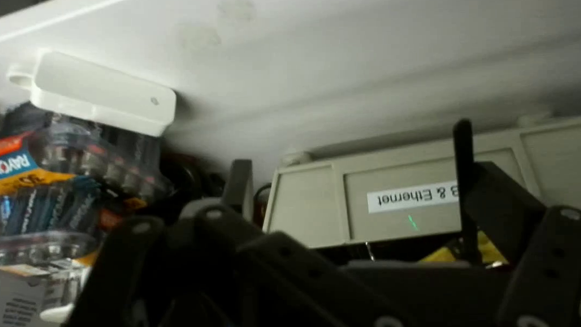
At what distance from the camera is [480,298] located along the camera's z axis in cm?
8.6

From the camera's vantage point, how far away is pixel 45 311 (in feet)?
0.707

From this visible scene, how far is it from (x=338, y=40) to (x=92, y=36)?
134mm

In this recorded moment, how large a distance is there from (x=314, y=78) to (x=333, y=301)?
19.9 centimetres

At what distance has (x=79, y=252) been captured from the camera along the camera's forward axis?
21.0 cm

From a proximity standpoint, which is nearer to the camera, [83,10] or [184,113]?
[83,10]

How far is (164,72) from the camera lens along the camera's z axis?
240mm

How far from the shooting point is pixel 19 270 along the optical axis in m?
0.215

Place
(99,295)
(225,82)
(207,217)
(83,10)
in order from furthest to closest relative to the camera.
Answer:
1. (225,82)
2. (83,10)
3. (207,217)
4. (99,295)

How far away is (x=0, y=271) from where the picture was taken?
0.251m

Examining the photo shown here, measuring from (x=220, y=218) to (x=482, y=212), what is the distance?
0.099m

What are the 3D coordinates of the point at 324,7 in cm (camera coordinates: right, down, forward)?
(1.8, -8.1, 20.5)

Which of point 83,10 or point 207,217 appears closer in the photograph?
point 207,217

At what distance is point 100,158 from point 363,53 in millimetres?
166

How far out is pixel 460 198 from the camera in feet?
0.546

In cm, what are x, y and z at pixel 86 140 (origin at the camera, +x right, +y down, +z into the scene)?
(-11.6, -1.3, 22.6)

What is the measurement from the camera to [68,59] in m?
0.218

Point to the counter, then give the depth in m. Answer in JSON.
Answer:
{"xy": [292, 59], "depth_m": 0.239}
